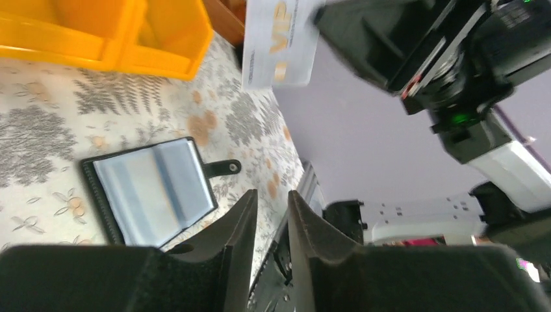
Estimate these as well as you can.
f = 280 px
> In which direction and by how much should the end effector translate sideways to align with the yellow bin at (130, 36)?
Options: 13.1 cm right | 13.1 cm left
13.1 cm left
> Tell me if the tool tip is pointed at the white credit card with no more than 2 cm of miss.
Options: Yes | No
No
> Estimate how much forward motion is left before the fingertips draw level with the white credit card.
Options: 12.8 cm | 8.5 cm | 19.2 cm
8.5 cm
